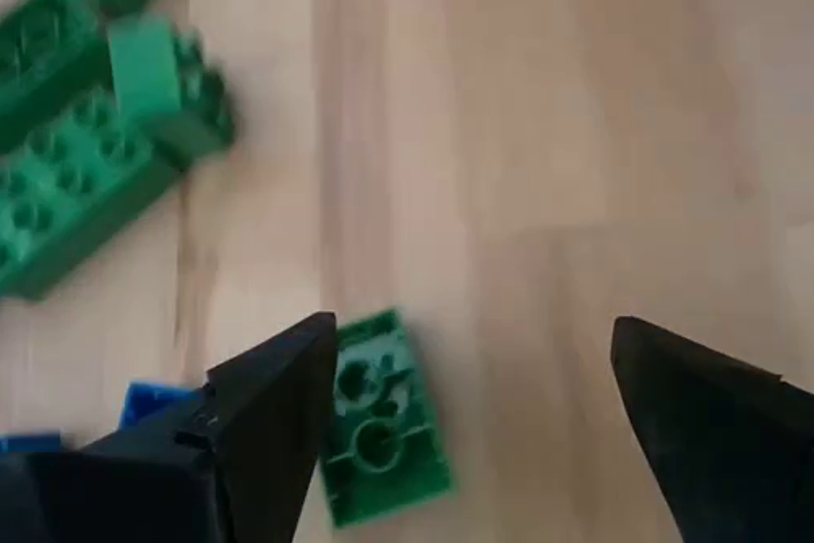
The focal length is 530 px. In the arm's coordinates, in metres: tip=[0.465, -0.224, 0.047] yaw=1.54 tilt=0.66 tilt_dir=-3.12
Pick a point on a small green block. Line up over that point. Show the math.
Small green block: at (383, 422)
Going straight down, the gripper lands at: (467, 370)
Gap right in the image ≈ -0.022 m
Gap up in the image ≈ -0.015 m
Image right, in the arm's axes = (cos(yaw), sin(yaw)) = (cos(1.54), sin(1.54)) = (0.031, 1.000)
Image up, in the arm's axes = (-sin(yaw), cos(yaw)) = (-1.000, 0.031)
Move = gap right · image right + gap up · image up = -0.022 · (0.031, 1.000) + (-0.015) · (-1.000, 0.031) = (0.014, -0.022) m
Target = tip + move = (0.465, -0.224) + (0.014, -0.022) = (0.479, -0.246) m
Distance to move = √(0.014² + (-0.022)²) = 0.026 m
Lined up before moving (within 0.02 m)? 0.026 ≥ 0.02, so no
